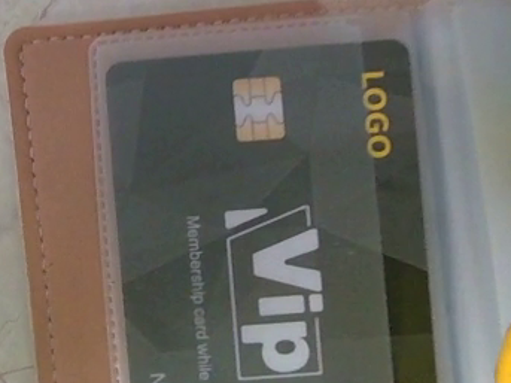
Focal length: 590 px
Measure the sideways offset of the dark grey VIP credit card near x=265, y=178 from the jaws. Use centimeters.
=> Maybe 1.1 centimeters right.
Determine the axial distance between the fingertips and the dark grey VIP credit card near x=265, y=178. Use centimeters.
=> I'd say 2.6 centimeters.
